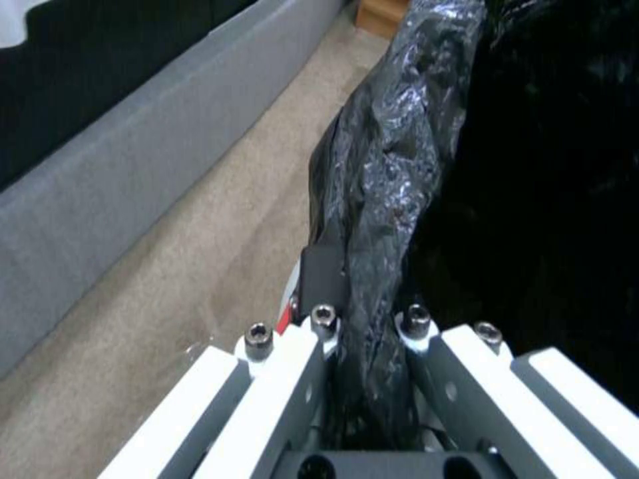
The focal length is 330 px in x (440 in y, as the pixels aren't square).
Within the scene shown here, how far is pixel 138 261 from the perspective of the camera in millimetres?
521

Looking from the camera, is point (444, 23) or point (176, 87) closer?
point (444, 23)

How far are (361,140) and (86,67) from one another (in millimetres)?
393

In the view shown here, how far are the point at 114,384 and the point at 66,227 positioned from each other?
16.3 cm

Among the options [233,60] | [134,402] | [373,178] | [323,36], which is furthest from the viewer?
[323,36]

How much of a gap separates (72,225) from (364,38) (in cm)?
95.0

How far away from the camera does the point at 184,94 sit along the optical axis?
1.667ft

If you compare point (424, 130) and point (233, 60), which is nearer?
point (424, 130)

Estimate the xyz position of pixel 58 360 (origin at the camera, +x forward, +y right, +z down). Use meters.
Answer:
(0.425, -0.350, 0.121)

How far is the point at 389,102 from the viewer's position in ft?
0.381

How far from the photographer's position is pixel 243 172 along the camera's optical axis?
0.664 metres

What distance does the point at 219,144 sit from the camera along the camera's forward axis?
64.0cm

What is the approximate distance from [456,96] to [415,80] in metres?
0.015

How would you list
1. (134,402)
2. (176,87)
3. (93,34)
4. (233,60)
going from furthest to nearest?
(233,60), (176,87), (134,402), (93,34)

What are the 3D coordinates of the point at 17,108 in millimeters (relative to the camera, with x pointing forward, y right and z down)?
(311, -296, -96)

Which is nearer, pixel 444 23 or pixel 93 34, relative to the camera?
pixel 444 23

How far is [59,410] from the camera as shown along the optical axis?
1.304 feet

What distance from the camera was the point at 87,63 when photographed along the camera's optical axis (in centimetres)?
36.5

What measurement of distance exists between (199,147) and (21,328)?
0.321 meters

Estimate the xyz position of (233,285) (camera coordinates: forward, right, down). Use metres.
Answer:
(0.530, -0.142, 0.057)

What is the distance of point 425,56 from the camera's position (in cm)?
11.7

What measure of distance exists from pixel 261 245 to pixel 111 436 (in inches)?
11.68

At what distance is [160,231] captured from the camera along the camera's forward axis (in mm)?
557
